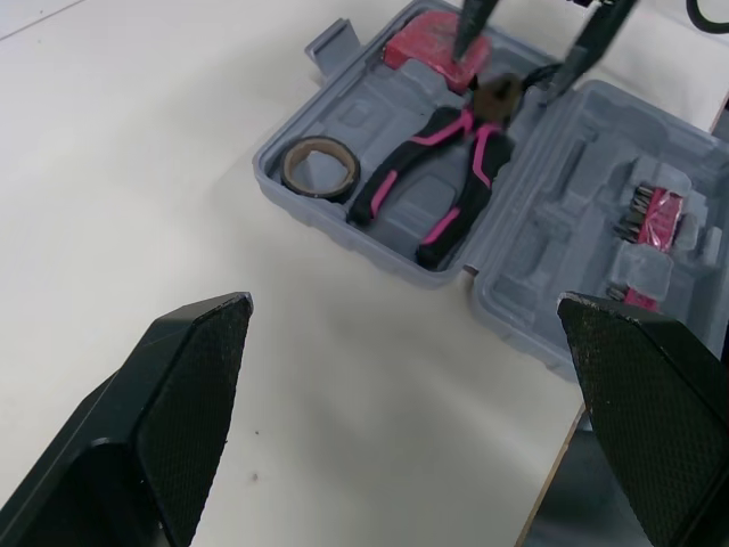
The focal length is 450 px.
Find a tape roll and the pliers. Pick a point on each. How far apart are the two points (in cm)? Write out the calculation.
Tape roll: at (325, 145), depth ≈ 24.9 cm
Pliers: at (486, 114), depth ≈ 26.9 cm
Offset in the image plane ≈ 9.9 cm
Depth offset = 26.9 − 24.9 = 2.0 cm
Straight-line distance = √(offset in the image plane² + depth offset²) = √(9.9² + 2.0²) = 10.1 cm
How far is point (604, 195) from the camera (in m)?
0.262
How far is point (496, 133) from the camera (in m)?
0.262
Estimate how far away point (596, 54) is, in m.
0.217
